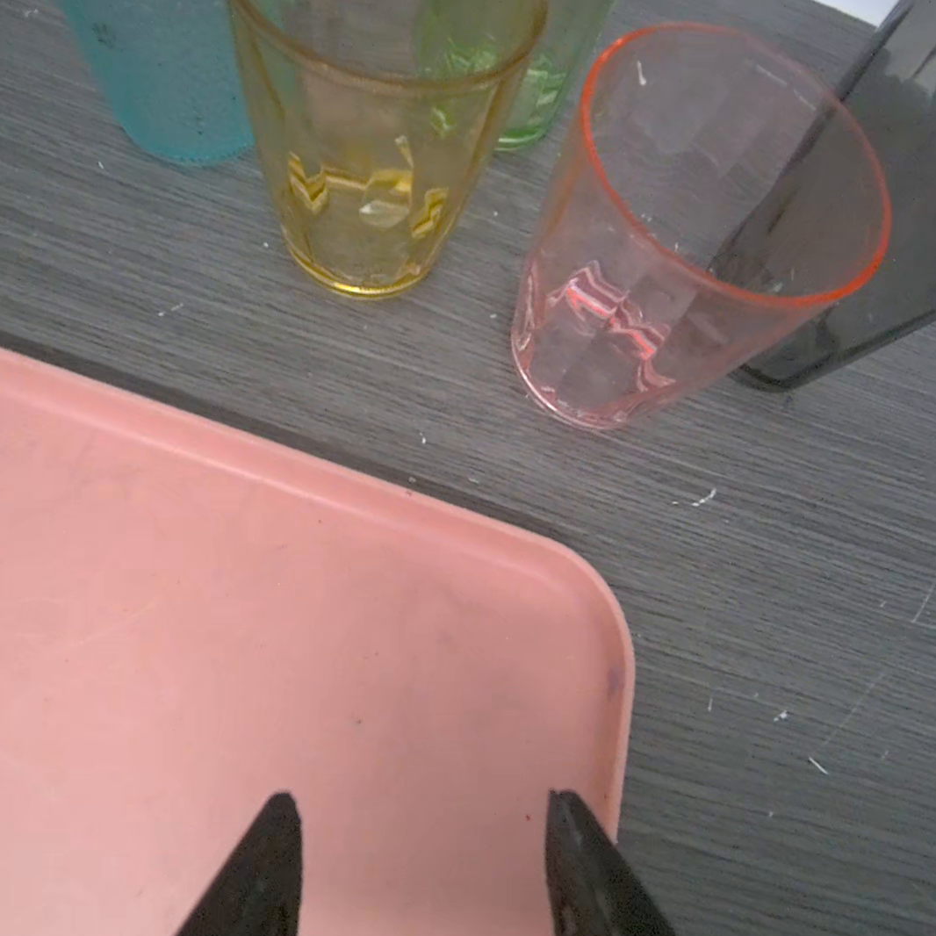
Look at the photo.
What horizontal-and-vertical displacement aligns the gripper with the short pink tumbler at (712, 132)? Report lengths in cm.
right 8.8 centimeters, then up 9.6 centimeters
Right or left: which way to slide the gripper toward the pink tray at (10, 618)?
left
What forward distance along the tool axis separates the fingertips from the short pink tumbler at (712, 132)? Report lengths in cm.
14.2 centimeters
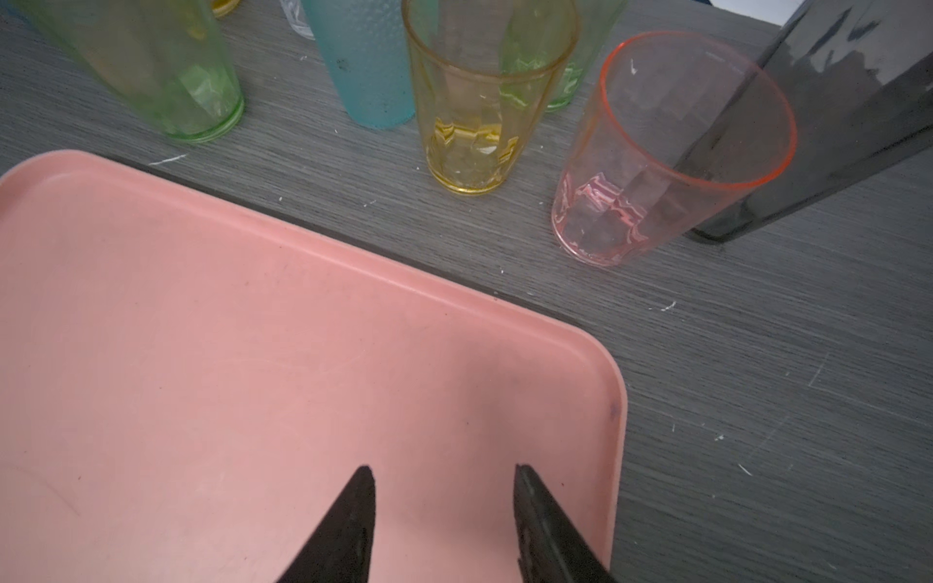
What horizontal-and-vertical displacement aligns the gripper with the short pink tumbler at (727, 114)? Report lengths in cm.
right 14.1 centimeters, then up 8.9 centimeters
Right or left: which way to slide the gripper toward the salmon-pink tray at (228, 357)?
left
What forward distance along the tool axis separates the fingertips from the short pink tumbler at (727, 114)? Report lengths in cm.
11.9 centimeters
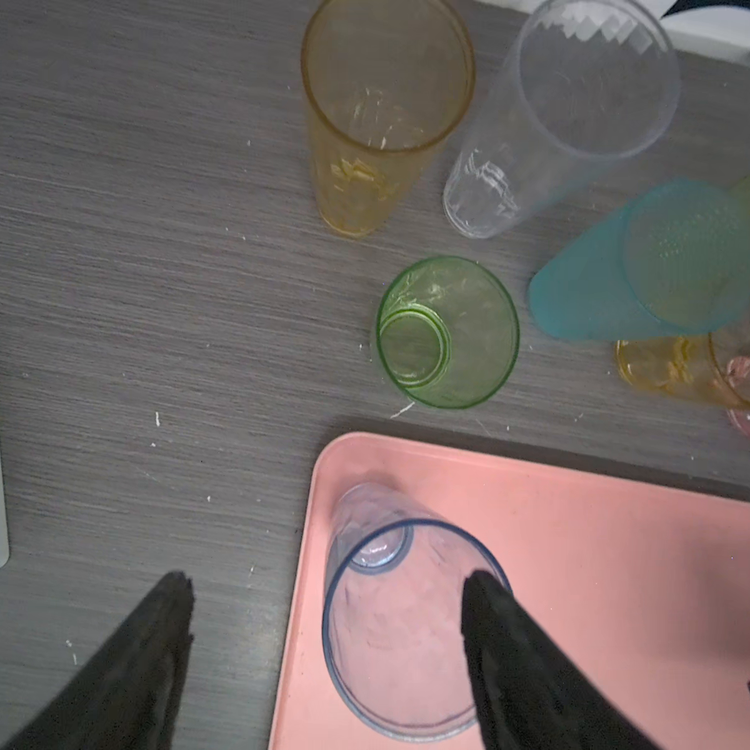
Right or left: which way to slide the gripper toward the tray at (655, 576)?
right
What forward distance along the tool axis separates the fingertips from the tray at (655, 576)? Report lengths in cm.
15.6 centimeters
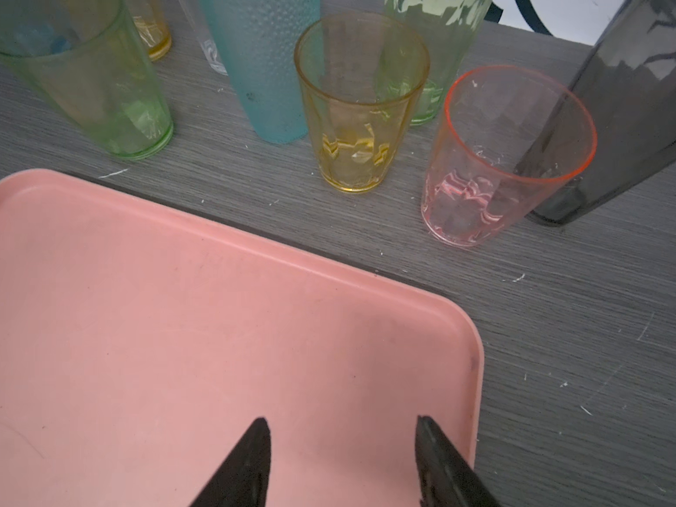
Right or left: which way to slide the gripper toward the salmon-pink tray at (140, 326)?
left
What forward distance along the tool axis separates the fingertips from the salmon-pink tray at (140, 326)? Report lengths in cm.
9.8 centimeters
